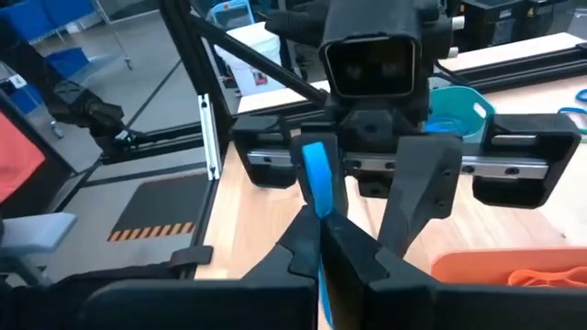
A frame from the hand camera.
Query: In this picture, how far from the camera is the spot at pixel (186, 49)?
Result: It's 475 millimetres away.
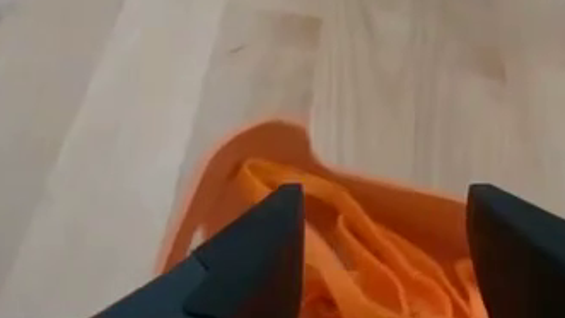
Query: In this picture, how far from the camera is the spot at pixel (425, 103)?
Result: It's 247 millimetres away.
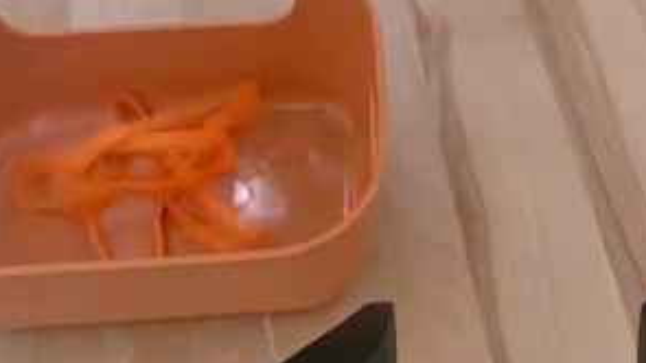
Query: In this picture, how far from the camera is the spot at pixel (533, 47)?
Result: It's 280 millimetres away.
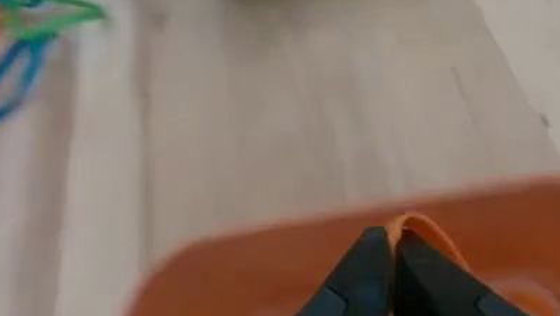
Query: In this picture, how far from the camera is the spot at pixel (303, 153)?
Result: It's 224 millimetres away.
